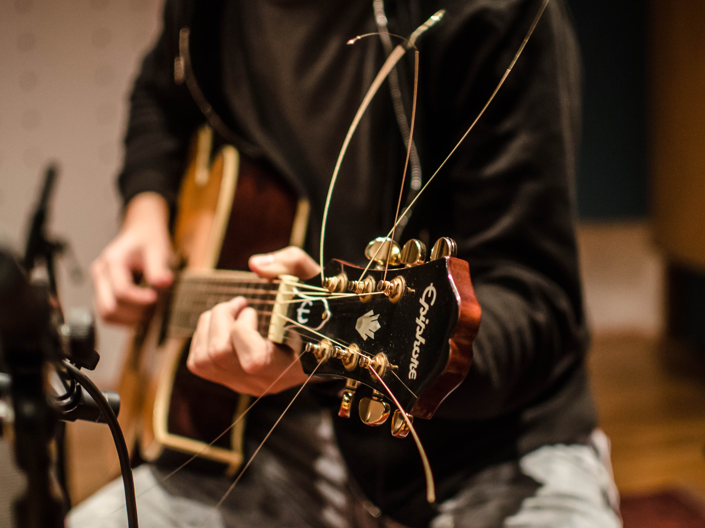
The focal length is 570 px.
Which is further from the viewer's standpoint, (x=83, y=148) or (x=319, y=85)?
(x=83, y=148)

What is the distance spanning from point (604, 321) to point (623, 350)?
171 mm

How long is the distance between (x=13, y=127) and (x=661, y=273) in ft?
8.87

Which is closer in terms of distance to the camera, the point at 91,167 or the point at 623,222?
the point at 91,167

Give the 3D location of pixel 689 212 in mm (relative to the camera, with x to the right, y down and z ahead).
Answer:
(1204, -185, 2046)

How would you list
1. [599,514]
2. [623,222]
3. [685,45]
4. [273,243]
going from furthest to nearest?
1. [623,222]
2. [685,45]
3. [273,243]
4. [599,514]

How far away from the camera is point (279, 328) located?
46 cm

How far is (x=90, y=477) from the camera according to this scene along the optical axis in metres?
1.48

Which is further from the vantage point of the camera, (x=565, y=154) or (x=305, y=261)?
(x=565, y=154)

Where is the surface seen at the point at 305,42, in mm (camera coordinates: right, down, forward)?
(-63, -297, 773)

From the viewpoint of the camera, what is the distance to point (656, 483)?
147 centimetres

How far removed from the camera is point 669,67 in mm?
2096

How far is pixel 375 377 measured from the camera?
0.37 meters

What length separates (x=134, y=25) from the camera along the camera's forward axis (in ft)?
6.71

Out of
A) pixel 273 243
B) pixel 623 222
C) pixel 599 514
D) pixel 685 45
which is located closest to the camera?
pixel 599 514

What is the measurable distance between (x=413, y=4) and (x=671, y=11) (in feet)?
6.15

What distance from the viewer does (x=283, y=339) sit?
456 millimetres

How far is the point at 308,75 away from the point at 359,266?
42cm

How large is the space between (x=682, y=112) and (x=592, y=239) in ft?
2.27

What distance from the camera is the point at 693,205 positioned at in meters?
2.02

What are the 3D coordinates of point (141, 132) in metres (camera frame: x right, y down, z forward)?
(-0.41, -0.26, 1.12)

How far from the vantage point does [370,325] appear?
40cm

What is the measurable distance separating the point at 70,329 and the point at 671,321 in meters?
2.74
